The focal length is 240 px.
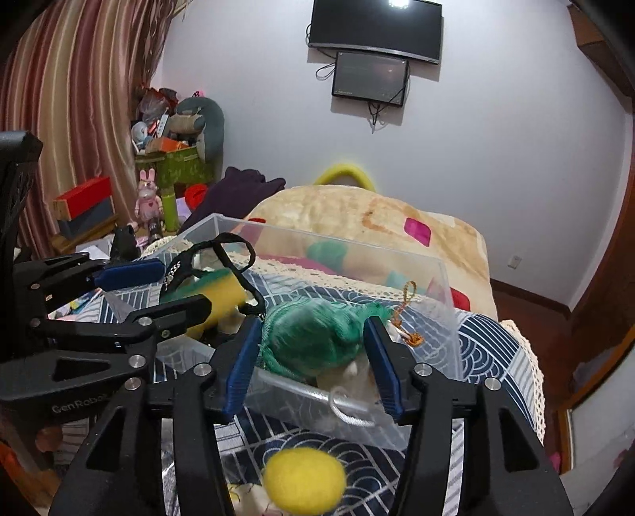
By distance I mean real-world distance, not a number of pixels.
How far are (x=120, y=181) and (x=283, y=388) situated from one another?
1.84m

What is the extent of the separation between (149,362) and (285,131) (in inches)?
61.38

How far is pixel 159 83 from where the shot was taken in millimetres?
1340

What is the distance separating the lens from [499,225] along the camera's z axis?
119.7cm

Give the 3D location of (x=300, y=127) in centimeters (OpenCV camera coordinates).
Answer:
(-6.4, -82.6, 132.9)

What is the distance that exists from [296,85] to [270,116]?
26.2 centimetres

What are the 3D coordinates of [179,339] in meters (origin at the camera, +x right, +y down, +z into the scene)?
(-0.077, 0.044, 0.125)

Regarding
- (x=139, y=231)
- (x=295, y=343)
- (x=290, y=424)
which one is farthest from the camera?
(x=139, y=231)

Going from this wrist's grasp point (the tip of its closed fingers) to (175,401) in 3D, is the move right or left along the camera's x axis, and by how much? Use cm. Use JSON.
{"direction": "left", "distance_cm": 4.1}

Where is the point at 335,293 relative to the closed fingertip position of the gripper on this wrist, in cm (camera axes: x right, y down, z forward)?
(2.6, -0.4, 14.6)

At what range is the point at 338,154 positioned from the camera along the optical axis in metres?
1.35

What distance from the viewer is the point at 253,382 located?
0.12 meters

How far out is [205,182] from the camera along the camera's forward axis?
157.4 centimetres

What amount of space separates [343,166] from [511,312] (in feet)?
4.92

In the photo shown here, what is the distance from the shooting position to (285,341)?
119 mm

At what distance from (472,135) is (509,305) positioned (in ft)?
3.82

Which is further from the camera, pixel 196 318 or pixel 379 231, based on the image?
pixel 379 231

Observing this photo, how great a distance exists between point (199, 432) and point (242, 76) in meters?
1.78

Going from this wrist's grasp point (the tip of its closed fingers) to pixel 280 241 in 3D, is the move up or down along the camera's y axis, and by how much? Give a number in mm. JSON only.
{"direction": "up", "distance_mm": 60}

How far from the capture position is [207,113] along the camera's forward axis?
1.31 meters

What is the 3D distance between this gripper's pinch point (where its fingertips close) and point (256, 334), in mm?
36

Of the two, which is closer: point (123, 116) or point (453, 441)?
point (453, 441)

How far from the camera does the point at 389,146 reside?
4.033 feet

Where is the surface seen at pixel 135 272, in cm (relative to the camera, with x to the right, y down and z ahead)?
(-12.6, 0.6, 14.3)

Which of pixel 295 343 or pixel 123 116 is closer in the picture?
pixel 295 343

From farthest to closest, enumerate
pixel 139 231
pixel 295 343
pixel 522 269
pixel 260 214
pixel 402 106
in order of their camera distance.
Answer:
pixel 522 269, pixel 402 106, pixel 139 231, pixel 260 214, pixel 295 343

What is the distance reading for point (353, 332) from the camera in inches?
4.54
